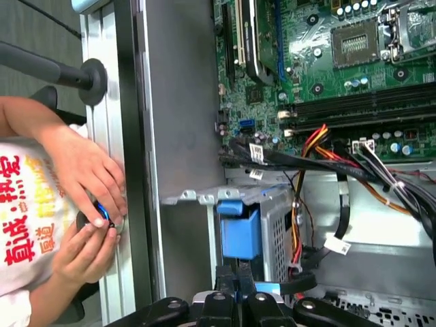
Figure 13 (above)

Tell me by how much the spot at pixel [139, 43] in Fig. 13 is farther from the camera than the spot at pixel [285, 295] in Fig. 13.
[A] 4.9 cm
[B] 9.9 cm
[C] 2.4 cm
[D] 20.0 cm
[A]
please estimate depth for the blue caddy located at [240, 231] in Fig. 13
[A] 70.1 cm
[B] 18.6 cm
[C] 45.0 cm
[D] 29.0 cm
[B]
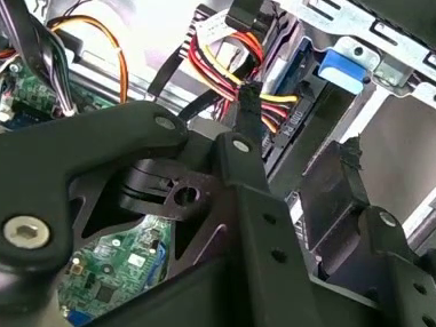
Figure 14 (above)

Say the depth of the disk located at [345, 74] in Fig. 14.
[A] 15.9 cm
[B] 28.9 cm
[A]
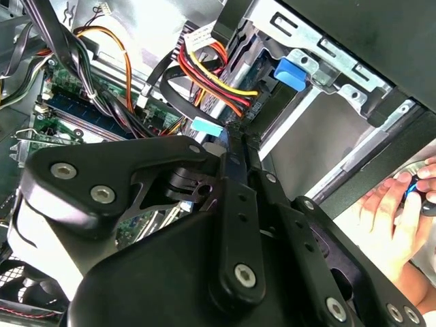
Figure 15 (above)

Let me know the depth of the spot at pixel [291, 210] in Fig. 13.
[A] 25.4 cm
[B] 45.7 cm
[A]
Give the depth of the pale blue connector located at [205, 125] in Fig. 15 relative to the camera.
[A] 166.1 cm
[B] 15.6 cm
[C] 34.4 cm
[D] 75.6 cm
[B]
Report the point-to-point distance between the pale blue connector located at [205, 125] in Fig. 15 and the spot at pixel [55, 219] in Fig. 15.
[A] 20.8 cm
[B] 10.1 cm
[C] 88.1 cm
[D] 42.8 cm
[B]
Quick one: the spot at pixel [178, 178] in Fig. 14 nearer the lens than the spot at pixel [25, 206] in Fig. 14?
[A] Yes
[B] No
[B]
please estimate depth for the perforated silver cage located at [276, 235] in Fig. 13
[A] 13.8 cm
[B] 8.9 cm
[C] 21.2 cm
[C]
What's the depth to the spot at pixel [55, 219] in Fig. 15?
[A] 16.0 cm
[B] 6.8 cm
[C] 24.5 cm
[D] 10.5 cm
[B]
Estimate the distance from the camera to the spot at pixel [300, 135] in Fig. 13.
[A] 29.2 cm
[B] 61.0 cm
[A]
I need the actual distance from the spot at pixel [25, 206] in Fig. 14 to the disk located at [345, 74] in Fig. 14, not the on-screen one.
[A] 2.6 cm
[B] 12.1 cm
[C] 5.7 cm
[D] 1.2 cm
[B]
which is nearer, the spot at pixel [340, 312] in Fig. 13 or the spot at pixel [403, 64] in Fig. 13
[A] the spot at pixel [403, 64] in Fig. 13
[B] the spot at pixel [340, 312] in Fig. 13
[B]
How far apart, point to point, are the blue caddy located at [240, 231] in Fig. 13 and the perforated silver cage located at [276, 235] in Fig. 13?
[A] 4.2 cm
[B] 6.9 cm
[A]
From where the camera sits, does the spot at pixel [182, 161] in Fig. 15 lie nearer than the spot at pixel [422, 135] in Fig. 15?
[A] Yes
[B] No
[A]
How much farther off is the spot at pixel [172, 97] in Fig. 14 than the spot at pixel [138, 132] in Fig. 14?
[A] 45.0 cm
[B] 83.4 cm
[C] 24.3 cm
[C]
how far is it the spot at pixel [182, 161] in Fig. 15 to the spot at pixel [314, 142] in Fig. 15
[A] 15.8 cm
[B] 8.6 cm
[A]
